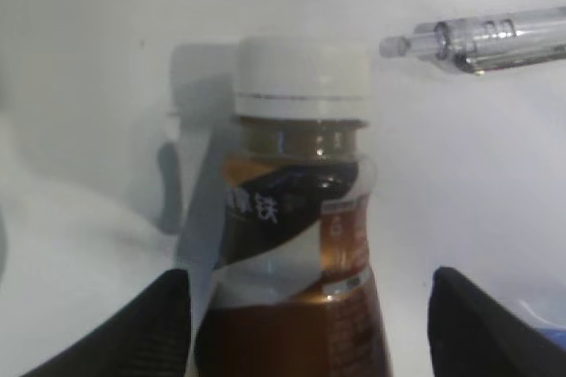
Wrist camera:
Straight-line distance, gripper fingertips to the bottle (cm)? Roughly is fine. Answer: 2
